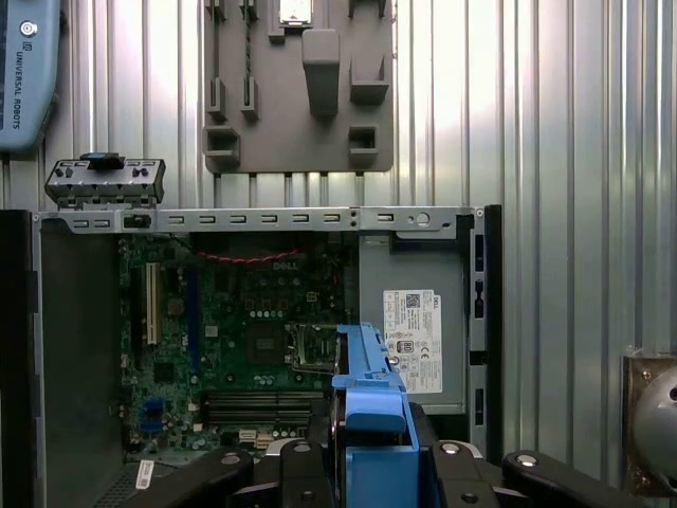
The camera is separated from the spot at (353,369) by 6.4 in.
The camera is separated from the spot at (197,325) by 17.6 in.
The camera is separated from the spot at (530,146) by 18.3 in.
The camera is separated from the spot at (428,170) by 18.3 in.
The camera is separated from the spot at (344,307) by 17.6 in.
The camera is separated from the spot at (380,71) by 17.5 in.
